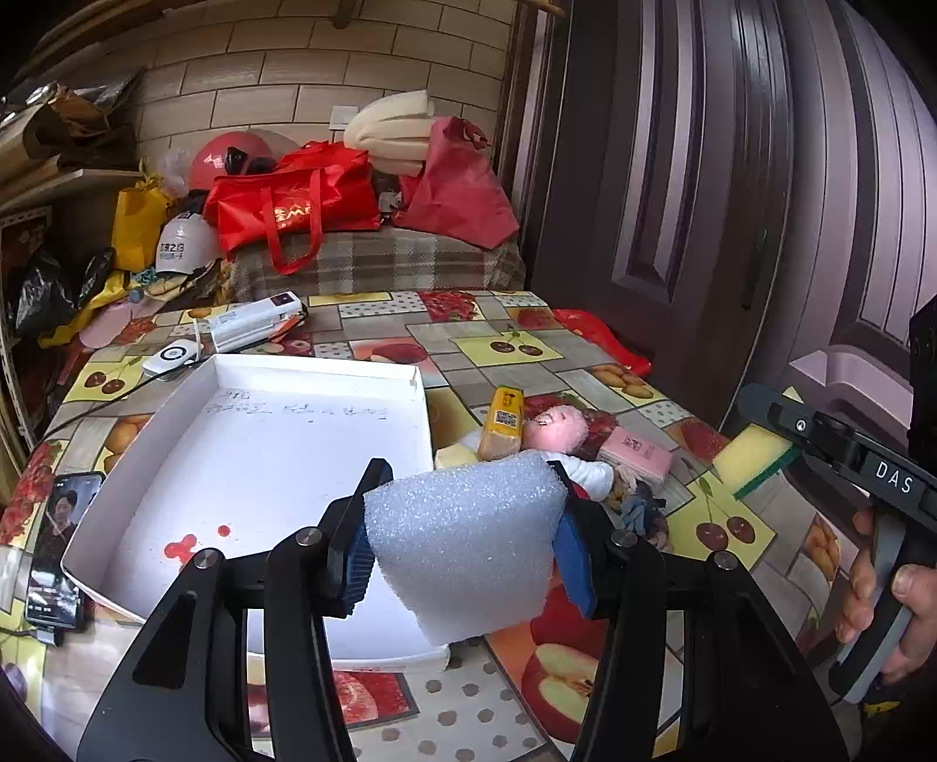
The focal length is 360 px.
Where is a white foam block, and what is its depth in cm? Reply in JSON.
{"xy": [469, 540], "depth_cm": 8.9}
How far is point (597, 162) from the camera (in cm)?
85.6
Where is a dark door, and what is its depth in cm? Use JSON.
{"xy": [703, 176], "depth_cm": 59.5}
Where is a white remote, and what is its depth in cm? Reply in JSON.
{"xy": [170, 358], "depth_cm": 37.6}
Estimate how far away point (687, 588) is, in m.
0.061
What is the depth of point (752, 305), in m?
0.461
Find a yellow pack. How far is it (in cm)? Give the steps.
Pixel: (502, 424)
Opposite edges: (484, 420), (523, 430)
Size in the image = sqrt((523 - 484)^2 + (430 - 420)^2) = 40 px
Real size ≈ 3.0 cm
Distance = focal length * real size / size in the image = 360 * 3.0 / 40 = 27.0 cm
